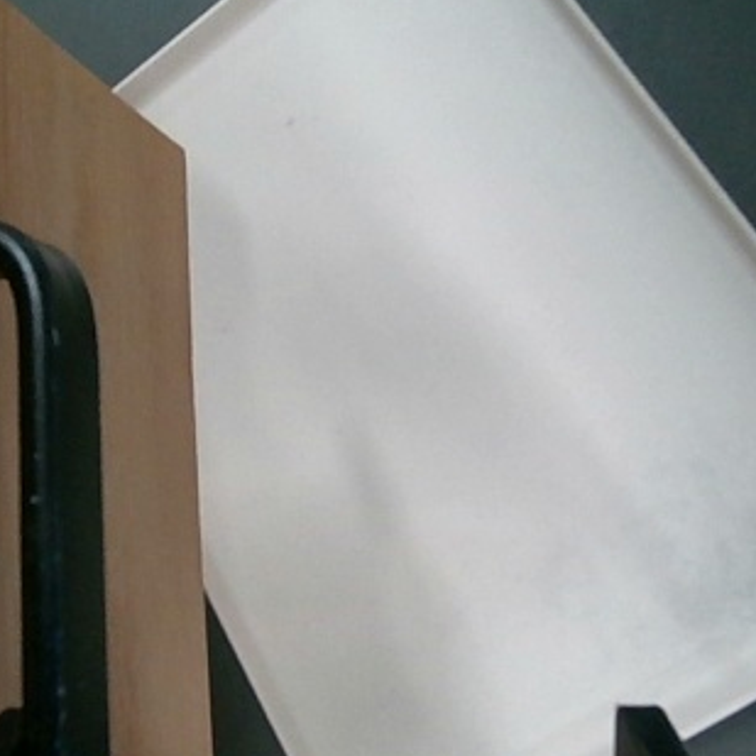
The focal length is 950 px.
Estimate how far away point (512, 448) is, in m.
0.388
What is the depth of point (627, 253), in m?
0.385
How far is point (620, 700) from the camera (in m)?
0.362
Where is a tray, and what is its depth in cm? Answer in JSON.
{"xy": [546, 458], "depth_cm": 38.3}
